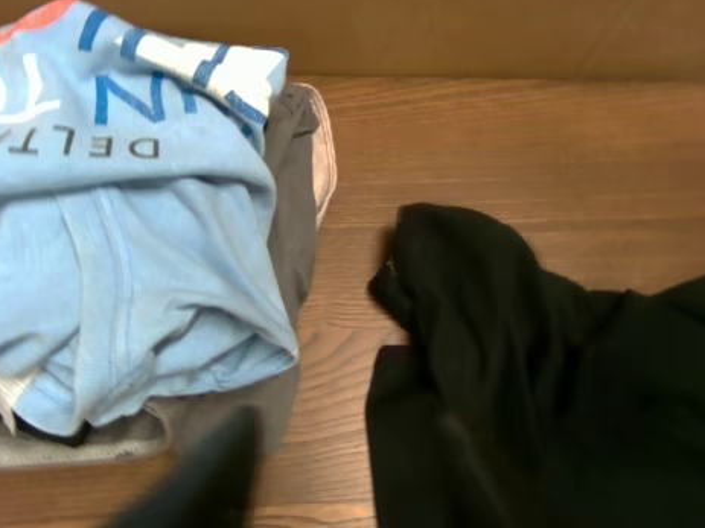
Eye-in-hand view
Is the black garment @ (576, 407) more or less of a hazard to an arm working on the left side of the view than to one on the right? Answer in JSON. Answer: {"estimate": "less"}
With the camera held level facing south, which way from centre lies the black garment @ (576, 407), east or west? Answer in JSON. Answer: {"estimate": "west"}
